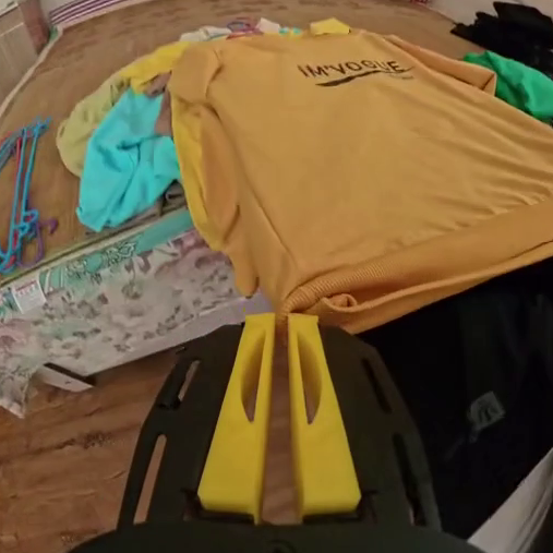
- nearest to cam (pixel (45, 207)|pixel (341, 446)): pixel (341, 446)
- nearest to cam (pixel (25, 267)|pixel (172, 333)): pixel (25, 267)
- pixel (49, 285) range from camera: 35.7 centimeters
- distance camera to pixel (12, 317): 36.0 centimeters
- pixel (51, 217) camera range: 40.8 centimeters
